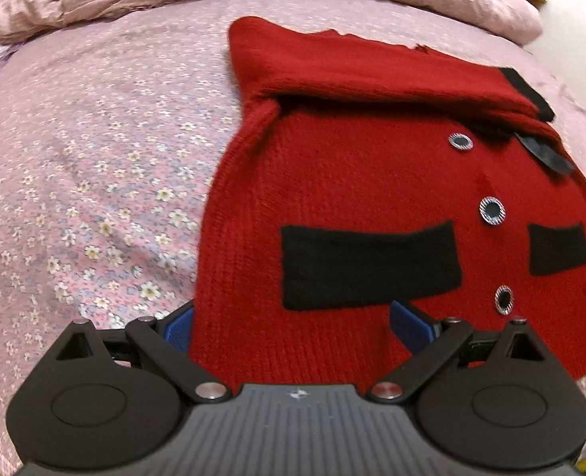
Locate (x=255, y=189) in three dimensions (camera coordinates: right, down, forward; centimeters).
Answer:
(-2.2, -2.8, 17.4)

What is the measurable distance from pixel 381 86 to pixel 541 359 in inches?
8.91

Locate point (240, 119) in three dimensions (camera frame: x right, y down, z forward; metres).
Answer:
(-0.043, -0.096, 0.227)

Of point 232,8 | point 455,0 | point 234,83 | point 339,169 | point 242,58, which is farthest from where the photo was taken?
point 455,0

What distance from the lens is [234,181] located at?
173 millimetres

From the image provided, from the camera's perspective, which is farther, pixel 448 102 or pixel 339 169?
pixel 448 102

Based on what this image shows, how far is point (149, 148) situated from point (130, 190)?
40 mm

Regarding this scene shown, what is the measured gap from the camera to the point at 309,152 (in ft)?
0.64

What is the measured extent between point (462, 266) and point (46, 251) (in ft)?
0.91

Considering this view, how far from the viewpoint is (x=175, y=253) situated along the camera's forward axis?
0.16m

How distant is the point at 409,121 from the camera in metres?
0.23

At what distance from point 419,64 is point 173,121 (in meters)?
0.26

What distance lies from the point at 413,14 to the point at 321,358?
0.72m

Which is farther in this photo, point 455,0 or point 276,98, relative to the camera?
point 455,0

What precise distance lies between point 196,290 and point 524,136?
0.37 meters

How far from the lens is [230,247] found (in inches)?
6.05

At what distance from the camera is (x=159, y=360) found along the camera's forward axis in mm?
70

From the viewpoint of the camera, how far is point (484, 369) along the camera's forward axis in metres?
0.06

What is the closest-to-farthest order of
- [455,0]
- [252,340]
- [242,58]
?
[252,340] < [242,58] < [455,0]

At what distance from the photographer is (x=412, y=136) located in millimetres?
223

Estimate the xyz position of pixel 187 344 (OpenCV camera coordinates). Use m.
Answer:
(-0.044, 0.045, 0.115)

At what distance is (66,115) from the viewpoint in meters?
0.22

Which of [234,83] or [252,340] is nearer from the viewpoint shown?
[252,340]
